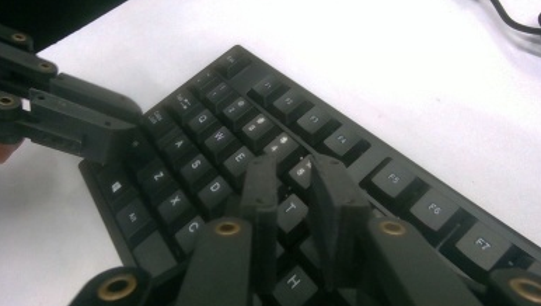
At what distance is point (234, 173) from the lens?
14.7 centimetres

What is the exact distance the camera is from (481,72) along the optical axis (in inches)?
6.92

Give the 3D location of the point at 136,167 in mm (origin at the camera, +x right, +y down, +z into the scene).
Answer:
(-73, 8, 165)

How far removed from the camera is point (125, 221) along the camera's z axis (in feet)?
0.488

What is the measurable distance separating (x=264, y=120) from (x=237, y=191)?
0.134 ft

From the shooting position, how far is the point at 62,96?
15.4cm

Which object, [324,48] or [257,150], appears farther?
[324,48]

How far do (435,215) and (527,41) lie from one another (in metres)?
0.141

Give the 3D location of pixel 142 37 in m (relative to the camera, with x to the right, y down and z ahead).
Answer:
(-0.116, -0.104, 0.274)

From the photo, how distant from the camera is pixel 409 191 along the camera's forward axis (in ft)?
0.406

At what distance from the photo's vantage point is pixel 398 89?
7.13 inches

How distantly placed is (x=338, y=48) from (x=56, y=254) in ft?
0.706

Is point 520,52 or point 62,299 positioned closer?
point 62,299

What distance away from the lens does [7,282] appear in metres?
0.163

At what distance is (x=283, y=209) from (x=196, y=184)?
0.047 metres

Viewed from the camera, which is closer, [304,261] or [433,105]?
[304,261]

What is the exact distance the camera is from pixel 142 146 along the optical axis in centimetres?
17.2

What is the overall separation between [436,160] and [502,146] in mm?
31

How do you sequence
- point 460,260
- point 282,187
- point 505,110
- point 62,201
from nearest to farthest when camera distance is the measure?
point 460,260 → point 282,187 → point 505,110 → point 62,201

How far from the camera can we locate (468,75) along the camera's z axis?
17.6 cm

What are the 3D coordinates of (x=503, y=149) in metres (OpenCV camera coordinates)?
(0.113, -0.002, 0.148)

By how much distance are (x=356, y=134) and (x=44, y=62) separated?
0.522 ft

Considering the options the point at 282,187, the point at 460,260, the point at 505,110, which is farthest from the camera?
the point at 505,110
